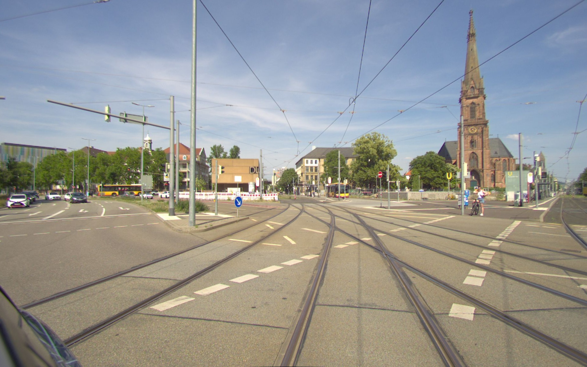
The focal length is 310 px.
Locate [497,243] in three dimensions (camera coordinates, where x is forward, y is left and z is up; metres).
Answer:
(9.27, -6.35, -1.80)

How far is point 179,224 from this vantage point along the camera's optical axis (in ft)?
47.4

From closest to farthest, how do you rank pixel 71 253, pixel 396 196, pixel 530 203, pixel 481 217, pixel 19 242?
1. pixel 71 253
2. pixel 19 242
3. pixel 481 217
4. pixel 530 203
5. pixel 396 196

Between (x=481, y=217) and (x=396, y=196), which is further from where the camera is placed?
(x=396, y=196)

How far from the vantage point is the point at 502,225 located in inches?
582

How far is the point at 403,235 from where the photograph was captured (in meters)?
11.1

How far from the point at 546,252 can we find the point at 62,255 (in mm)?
12867

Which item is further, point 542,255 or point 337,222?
point 337,222

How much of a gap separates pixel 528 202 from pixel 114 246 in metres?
44.7

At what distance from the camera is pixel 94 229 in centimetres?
1414

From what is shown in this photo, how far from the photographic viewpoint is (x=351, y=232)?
1223cm

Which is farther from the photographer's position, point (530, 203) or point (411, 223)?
point (530, 203)

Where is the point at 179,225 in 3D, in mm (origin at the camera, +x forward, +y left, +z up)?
(14098, 5056, -1931)

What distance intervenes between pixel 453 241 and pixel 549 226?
8.33 m

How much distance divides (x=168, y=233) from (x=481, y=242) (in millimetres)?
11126

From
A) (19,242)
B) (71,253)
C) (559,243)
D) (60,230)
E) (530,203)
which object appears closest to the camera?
(71,253)

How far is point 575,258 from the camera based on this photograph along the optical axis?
7.37m

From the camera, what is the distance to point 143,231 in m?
13.5

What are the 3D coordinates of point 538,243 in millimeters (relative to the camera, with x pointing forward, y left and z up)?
(9539, -7799, -1850)

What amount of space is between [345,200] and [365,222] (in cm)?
3016

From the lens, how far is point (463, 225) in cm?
1458

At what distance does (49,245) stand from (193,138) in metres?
5.93

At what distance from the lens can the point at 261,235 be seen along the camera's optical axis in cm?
1157
